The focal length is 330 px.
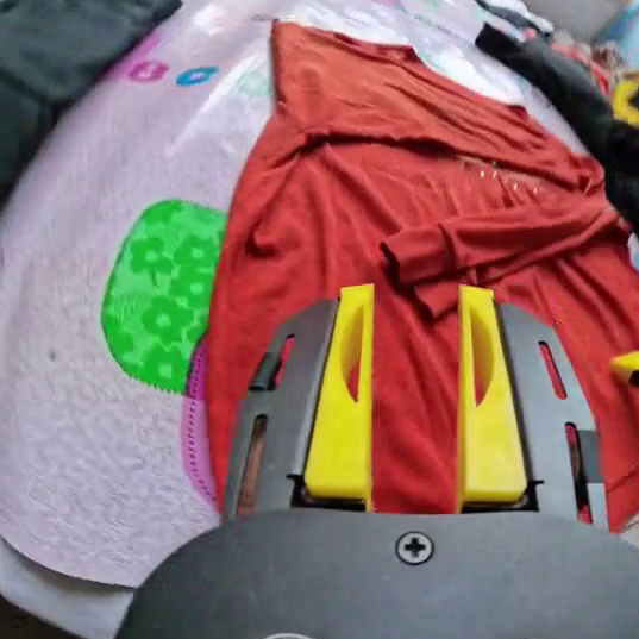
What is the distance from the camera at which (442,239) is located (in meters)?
0.325

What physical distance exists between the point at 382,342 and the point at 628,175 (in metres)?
0.908

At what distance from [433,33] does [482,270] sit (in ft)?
2.391

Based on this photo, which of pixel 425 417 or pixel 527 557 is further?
pixel 425 417

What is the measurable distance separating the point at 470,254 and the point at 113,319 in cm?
35.7

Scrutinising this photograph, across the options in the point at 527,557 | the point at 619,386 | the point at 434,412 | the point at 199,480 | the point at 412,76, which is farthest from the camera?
the point at 412,76

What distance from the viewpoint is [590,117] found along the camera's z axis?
58.9 cm

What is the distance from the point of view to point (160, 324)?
0.837 ft

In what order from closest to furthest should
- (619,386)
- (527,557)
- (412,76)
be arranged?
1. (527,557)
2. (619,386)
3. (412,76)

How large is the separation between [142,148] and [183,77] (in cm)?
14.0

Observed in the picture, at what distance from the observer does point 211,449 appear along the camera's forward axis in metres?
0.238

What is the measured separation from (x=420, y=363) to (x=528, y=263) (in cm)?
22.5

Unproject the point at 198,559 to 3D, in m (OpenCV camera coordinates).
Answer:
(-0.024, 0.043, 0.051)

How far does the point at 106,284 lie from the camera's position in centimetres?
25.1

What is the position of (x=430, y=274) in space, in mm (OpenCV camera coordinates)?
(111, -46, 323)

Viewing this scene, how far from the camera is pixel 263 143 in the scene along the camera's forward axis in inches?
13.03

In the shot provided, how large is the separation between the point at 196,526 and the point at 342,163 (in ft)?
1.209

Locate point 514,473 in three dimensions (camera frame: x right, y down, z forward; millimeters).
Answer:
(39, 34, 59)

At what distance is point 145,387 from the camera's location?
9.55 inches

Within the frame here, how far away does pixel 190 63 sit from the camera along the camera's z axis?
36.4 cm

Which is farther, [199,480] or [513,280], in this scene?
[513,280]

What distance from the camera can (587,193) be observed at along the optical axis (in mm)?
499

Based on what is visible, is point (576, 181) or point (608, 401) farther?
point (576, 181)
